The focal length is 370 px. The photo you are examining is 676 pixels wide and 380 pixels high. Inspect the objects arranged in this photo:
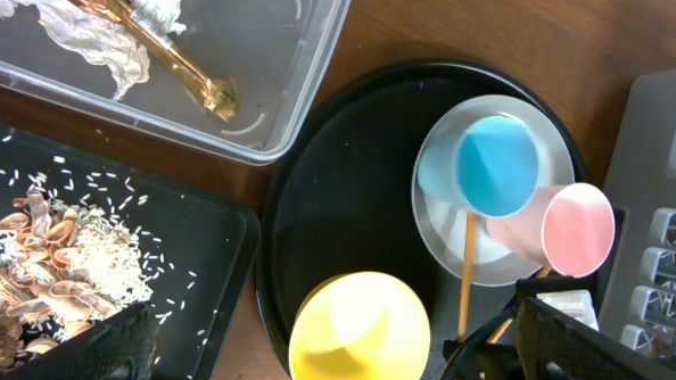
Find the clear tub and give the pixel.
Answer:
(306, 75)

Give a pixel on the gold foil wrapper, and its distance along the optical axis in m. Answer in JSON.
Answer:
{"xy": [174, 57], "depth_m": 0.261}

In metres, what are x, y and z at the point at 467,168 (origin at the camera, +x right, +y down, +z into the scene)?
(0.102, -0.016, 0.289)

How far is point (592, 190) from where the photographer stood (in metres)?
0.294

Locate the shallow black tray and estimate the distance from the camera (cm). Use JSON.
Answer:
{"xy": [204, 246], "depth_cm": 31.0}

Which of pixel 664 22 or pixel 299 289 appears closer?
pixel 299 289

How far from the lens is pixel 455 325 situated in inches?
14.66

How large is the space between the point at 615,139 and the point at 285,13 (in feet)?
1.318

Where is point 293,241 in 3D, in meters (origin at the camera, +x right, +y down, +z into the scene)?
(-0.040, 0.046, 0.330)

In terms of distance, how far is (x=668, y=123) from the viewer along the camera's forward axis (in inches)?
15.05

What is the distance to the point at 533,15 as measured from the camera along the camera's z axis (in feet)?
1.314

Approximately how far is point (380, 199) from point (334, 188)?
4.7 centimetres

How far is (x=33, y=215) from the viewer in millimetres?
275

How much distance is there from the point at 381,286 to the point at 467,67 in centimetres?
22.0

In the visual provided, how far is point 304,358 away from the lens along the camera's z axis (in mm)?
320

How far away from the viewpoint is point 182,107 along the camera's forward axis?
29.9 centimetres

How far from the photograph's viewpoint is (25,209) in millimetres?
276

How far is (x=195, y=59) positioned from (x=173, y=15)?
0.124ft

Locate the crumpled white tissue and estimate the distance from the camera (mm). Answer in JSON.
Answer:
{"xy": [101, 31], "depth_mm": 273}

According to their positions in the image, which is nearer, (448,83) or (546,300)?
(546,300)

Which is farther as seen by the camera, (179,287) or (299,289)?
(299,289)
